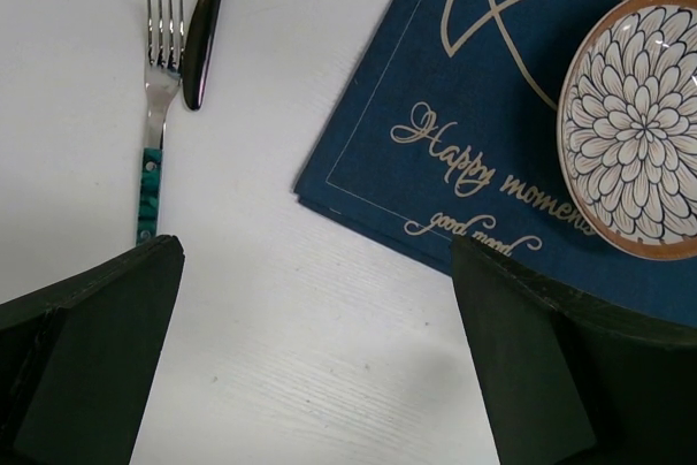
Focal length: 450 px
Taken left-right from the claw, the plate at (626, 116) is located 24.4 centimetres right.
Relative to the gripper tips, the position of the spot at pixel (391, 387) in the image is lower.
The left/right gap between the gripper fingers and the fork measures 10.7 centimetres left.
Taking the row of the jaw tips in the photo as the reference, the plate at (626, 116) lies above it.
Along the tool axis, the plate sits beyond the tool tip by 19.3 centimetres.
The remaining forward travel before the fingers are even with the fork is 17.9 centimetres.
